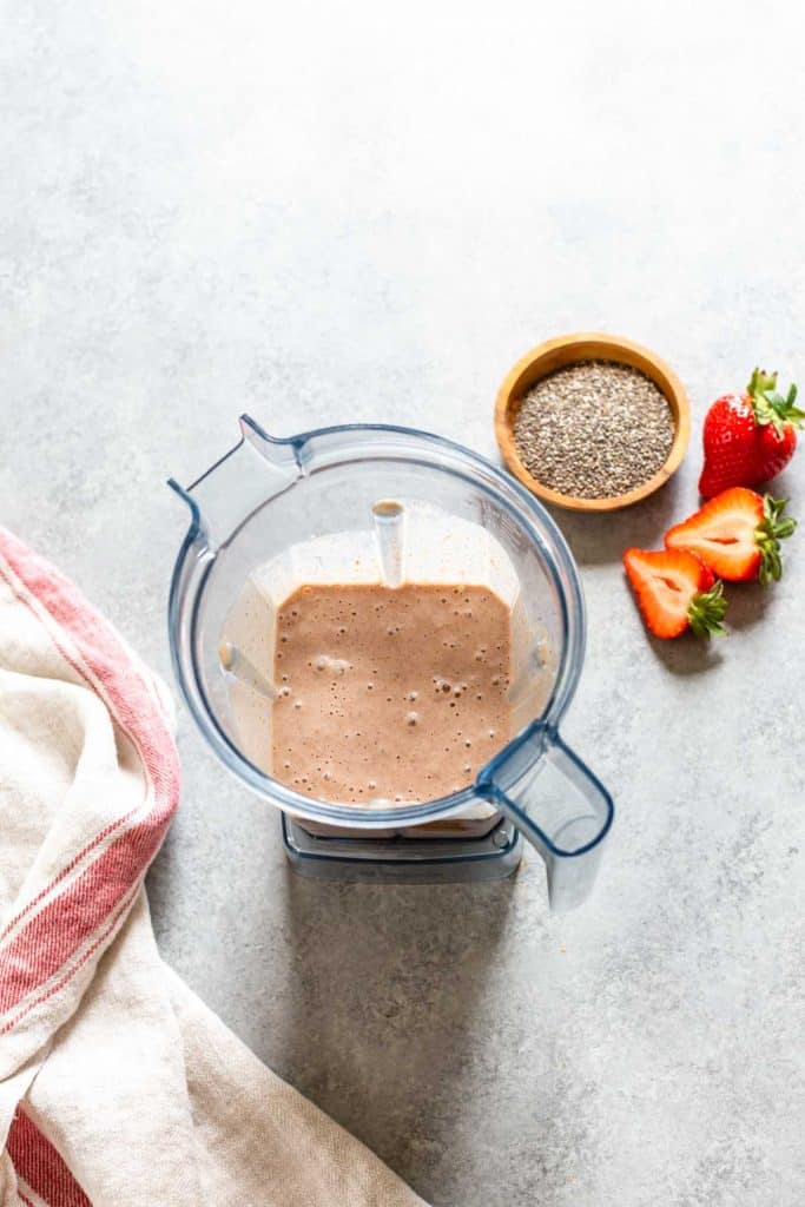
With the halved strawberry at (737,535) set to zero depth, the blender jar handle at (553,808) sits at -8.5 inches.
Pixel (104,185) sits 44.2 inches from the camera.
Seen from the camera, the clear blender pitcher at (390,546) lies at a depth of 37.7 inches.
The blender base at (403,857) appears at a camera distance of 38.3 inches.
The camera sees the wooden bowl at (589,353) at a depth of 42.3 inches.
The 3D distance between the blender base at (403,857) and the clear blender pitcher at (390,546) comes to 5.6 inches.
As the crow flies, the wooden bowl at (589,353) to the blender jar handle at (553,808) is 12.7 inches.
